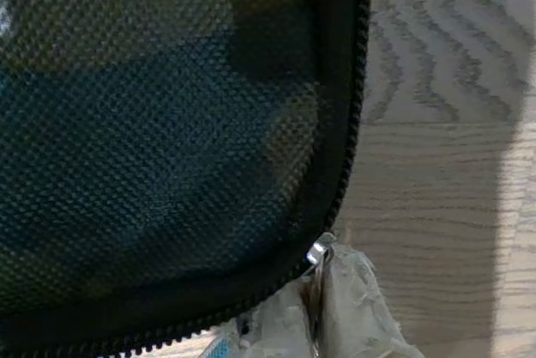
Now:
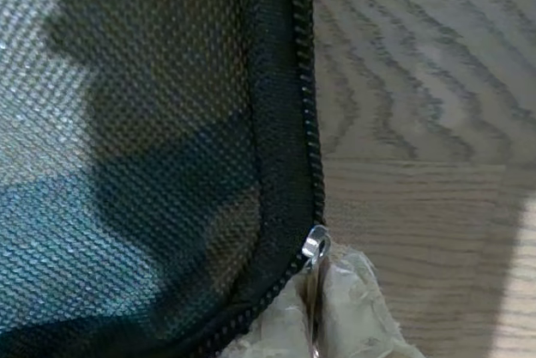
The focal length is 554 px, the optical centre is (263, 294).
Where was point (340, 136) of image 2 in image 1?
[387, 102]
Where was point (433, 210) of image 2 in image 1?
[475, 171]
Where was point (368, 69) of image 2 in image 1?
[411, 32]
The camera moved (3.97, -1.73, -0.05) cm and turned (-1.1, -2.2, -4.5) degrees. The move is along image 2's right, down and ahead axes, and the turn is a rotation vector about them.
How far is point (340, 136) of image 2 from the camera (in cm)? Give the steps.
Same point in image 1: (387, 102)
Lens distortion: small
With the camera's turn undone = (387, 102) rotated by (1.1, 2.2, 4.5) degrees = (426, 99)
Disparity in x = 426 - 340 = 86 px
Pixels from centre = 426 - 263 = 163 px
Depth = (focal length * move right - pixels from centre * move ahead) / disparity = (554 * 3.97 - 163 * (-0.05)) / 86 = (2199.38 - (-8.15)) / 86 = 2207.53 / 86 = 25.7 cm
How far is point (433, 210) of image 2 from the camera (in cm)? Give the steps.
Same point in image 1: (475, 171)
Lens distortion: small
With the camera's turn undone = (475, 171) rotated by (1.1, 2.2, 4.5) degrees = (510, 176)
Disparity in x = 510 - 433 = 77 px
Pixels from centre = 510 - 263 = 247 px
Depth = (focal length * move right - pixels from centre * move ahead) / disparity = (554 * 3.97 - 247 * (-0.05)) / 77 = (2199.38 - (-12.35)) / 77 = 2211.73 / 77 = 28.7 cm
